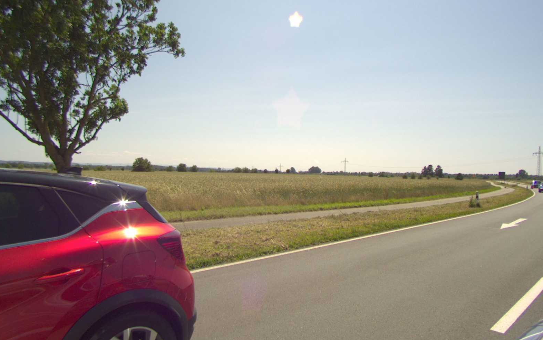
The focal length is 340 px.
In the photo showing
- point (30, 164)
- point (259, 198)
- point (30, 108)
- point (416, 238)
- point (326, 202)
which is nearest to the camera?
point (30, 164)

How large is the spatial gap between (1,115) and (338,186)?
1991 cm

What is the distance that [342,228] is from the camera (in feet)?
35.3

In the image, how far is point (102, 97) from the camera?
12352 mm

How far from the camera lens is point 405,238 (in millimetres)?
9282

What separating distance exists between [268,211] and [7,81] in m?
11.4

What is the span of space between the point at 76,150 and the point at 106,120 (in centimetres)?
155

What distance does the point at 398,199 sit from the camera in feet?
93.7

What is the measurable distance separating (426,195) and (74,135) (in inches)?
1184

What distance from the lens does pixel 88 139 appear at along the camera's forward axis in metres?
12.5

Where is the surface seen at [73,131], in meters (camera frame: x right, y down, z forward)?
(-7.46, -1.38, 12.41)

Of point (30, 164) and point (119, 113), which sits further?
point (119, 113)

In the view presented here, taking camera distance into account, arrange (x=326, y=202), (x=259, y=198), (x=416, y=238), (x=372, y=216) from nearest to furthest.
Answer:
(x=416, y=238), (x=372, y=216), (x=259, y=198), (x=326, y=202)

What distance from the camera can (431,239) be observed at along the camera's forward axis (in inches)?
356

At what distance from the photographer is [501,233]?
410 inches

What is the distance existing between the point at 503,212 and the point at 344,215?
880cm

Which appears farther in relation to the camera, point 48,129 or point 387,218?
point 387,218

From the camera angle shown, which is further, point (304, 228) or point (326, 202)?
point (326, 202)

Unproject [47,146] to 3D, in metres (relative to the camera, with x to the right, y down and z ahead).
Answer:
(-7.71, -0.76, 11.30)

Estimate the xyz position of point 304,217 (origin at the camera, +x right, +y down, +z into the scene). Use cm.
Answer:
(143, 197, 1488)

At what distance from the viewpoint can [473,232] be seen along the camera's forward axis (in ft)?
34.3

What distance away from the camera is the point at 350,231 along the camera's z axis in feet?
32.6

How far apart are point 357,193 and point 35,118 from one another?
21.1 metres
